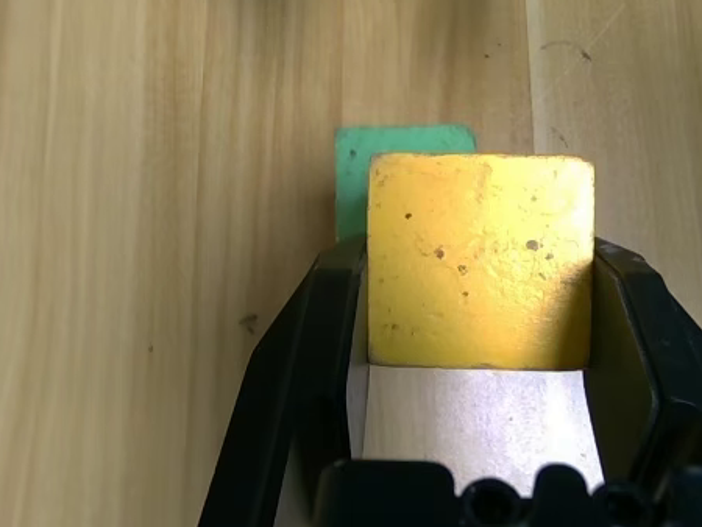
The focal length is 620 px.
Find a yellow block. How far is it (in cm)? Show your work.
Pixel: (481, 239)
Edges: (368, 261), (590, 261)
Size in the image = 590 - 368 = 222 px
Physical size ≈ 3.9 cm
Depth = focal length × physical size / size in the image = 620 × 3.9 / 222 = 10.9 cm
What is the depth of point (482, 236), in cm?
10.7
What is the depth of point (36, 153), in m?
0.241
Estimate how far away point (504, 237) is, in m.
0.107
